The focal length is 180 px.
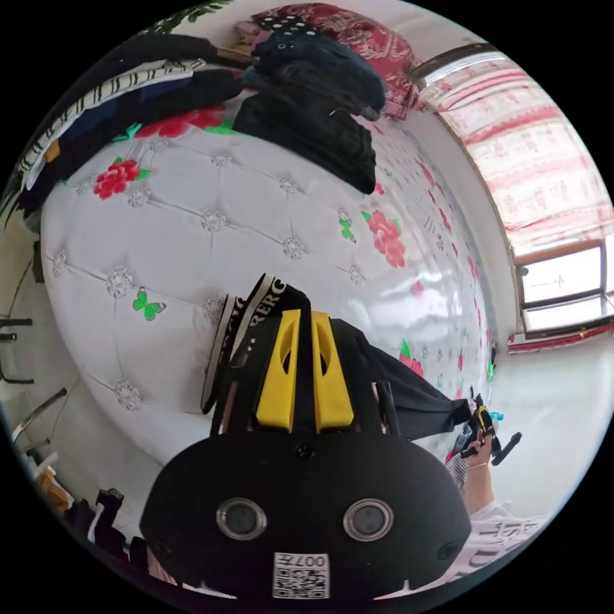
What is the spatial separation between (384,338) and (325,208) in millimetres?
304

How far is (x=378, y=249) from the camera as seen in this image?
412 millimetres

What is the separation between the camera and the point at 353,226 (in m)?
0.376

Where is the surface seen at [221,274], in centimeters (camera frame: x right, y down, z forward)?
(-11.9, -5.0, 22.5)

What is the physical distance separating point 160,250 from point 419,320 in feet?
1.981

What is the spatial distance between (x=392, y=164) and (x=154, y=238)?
954mm

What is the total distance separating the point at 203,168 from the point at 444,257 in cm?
98.8

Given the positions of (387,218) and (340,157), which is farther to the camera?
(387,218)

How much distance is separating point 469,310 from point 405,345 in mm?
898

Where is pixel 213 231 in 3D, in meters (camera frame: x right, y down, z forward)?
(-0.138, -0.115, 0.224)

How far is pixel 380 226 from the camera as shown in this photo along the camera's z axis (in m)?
0.436

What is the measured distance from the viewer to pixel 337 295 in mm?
320

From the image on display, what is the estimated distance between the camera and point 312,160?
0.338 metres

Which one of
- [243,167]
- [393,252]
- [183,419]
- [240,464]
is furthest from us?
[393,252]

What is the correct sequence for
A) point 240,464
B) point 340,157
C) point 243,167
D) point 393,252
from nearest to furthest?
point 240,464 < point 243,167 < point 340,157 < point 393,252

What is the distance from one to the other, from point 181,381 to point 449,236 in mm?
1357

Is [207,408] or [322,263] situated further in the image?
[322,263]

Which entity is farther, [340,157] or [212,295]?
[340,157]

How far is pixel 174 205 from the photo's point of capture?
0.193m

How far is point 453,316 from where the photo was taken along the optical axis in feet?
2.135

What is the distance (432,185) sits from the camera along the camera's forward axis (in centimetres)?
94.2

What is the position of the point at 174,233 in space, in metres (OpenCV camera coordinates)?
(-0.187, -0.108, 0.193)

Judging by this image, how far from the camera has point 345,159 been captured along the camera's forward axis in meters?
0.355
